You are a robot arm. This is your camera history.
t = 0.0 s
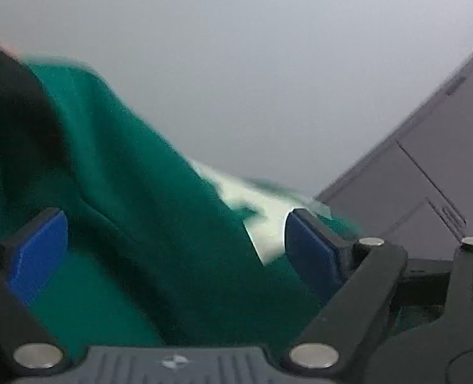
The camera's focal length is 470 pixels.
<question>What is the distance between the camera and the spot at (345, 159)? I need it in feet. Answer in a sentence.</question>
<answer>It's about 6.3 ft away.</answer>
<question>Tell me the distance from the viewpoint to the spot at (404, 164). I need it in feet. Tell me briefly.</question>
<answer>Maybe 6.1 ft.</answer>
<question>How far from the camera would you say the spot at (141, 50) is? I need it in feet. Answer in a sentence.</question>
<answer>I'd say 4.8 ft.</answer>
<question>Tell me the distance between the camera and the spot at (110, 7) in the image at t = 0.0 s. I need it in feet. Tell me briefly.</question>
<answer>Maybe 4.5 ft.</answer>
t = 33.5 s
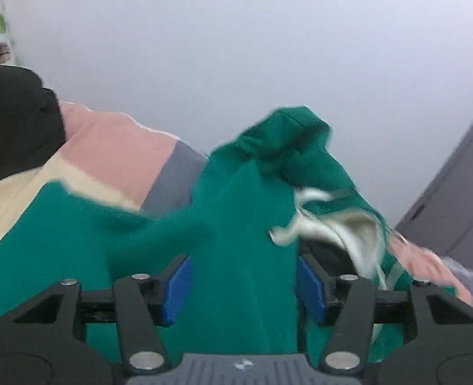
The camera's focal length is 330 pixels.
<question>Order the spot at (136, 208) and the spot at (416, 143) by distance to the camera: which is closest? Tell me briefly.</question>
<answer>Going with the spot at (136, 208).</answer>
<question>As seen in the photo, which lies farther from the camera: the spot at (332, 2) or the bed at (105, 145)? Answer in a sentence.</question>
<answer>I'd go with the spot at (332, 2).</answer>
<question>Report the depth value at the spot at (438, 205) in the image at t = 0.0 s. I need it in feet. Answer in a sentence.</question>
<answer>The camera is 5.5 ft from the spot at (438, 205) in the image at t = 0.0 s.</answer>
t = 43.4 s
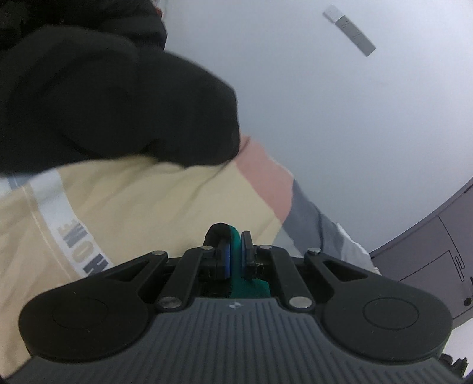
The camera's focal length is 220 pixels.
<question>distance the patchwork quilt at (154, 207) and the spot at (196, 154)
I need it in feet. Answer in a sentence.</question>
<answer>They're about 0.3 ft apart.</answer>
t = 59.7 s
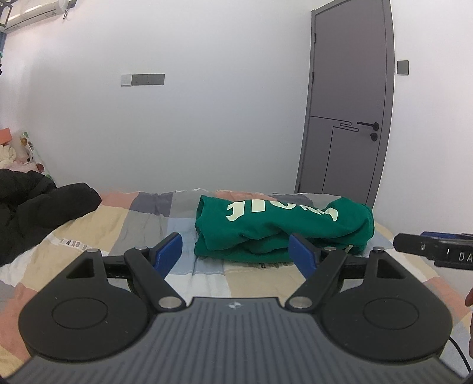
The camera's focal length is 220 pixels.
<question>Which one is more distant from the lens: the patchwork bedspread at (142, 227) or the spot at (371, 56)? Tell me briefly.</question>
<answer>Probably the spot at (371, 56).</answer>
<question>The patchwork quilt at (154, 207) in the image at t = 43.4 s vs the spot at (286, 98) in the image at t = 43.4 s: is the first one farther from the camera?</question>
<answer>No</answer>
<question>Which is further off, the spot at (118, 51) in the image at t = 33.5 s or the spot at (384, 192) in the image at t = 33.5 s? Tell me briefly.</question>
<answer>the spot at (384, 192) in the image at t = 33.5 s</answer>
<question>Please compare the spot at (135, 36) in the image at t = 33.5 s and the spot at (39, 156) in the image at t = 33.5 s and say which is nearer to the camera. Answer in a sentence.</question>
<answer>The nearer one is the spot at (39, 156) in the image at t = 33.5 s.</answer>
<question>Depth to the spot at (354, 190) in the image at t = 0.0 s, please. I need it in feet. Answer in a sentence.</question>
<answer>The depth is 6.5 ft.</answer>
